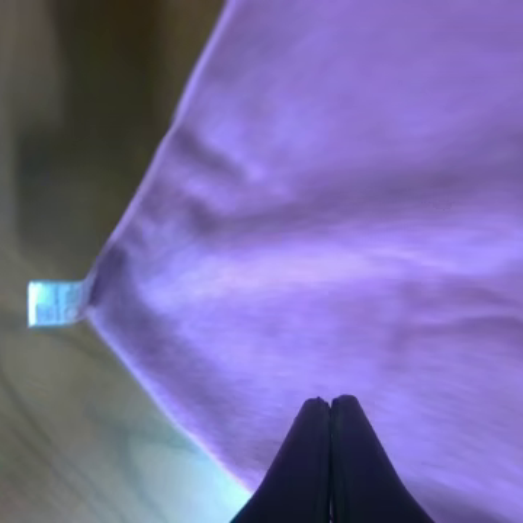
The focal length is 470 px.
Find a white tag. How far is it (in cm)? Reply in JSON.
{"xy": [58, 298], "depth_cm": 25.4}
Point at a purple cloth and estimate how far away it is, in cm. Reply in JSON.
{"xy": [455, 227], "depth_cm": 18.3}
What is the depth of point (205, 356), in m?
0.228
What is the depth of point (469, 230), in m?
0.182
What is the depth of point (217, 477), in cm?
23.3
